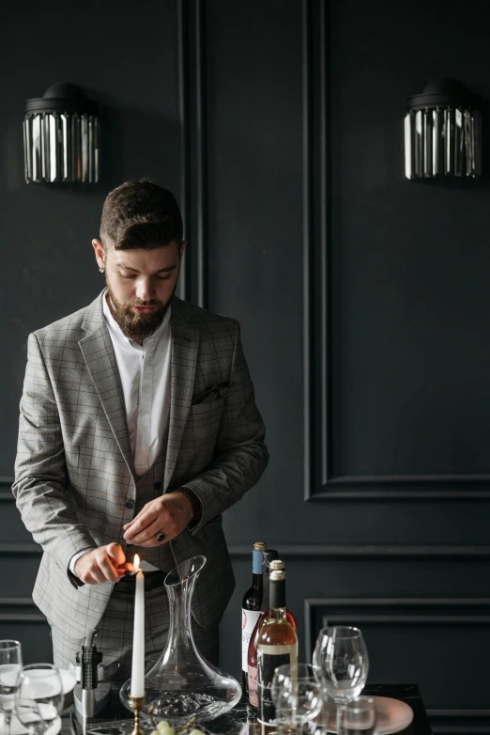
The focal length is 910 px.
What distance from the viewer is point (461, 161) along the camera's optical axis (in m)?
2.82

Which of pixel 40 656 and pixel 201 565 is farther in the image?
pixel 40 656

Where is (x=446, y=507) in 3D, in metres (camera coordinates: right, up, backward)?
(0.65, -0.45, -2.94)

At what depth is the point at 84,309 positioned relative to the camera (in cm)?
224

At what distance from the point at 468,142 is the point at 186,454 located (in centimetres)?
139

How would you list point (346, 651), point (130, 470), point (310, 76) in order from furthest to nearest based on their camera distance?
point (310, 76) > point (130, 470) > point (346, 651)

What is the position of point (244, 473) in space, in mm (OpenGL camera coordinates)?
(-1, -254, -2184)

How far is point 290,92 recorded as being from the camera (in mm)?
2906

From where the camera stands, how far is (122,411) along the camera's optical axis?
2104 millimetres

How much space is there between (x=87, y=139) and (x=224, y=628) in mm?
1634

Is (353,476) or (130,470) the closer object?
(130,470)

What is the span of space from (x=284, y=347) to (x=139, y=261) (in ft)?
3.47

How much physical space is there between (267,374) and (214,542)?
2.70ft

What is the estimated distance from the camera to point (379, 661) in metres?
2.95

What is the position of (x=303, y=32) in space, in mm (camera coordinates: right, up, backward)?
(186, 1059, -2869)

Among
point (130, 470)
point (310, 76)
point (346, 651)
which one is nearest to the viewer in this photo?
point (346, 651)

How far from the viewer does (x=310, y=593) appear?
2957 mm

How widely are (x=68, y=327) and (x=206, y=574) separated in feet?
2.26

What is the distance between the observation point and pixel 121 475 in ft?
6.88

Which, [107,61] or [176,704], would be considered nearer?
[176,704]

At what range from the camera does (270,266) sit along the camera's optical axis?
2947 millimetres

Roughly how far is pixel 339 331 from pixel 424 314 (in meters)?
0.28

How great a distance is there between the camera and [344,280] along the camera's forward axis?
295 centimetres
